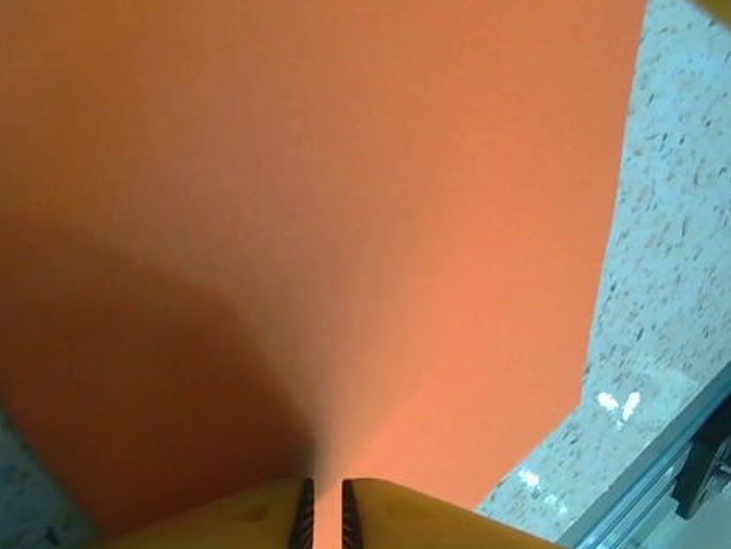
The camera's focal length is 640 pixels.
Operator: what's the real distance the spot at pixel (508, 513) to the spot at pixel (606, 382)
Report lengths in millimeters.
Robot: 41 mm
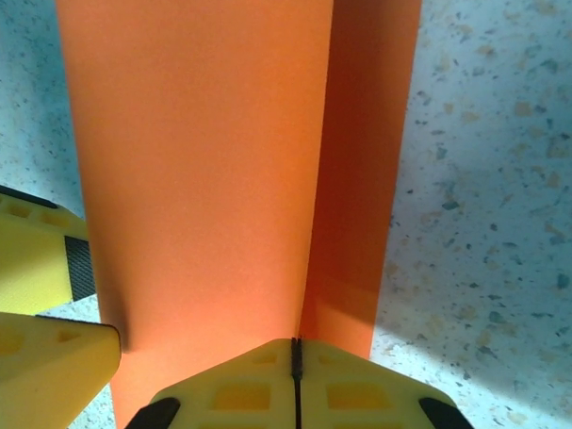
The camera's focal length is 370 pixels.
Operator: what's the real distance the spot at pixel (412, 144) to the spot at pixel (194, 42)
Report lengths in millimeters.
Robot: 54 mm
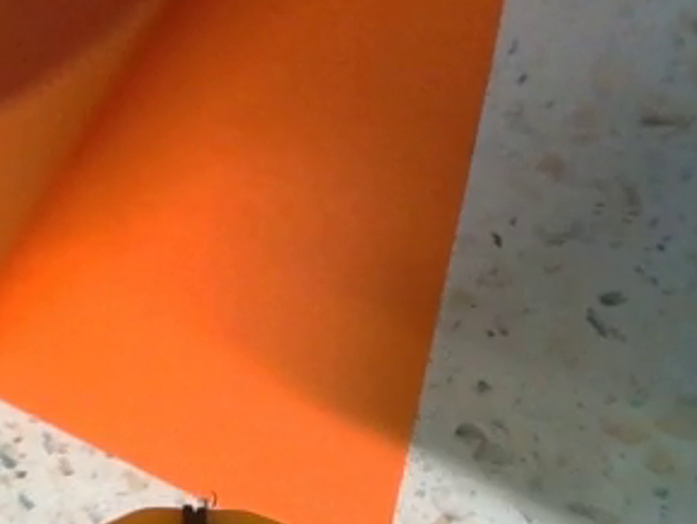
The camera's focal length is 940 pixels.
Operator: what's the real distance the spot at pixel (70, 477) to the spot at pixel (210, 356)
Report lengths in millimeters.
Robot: 37 mm
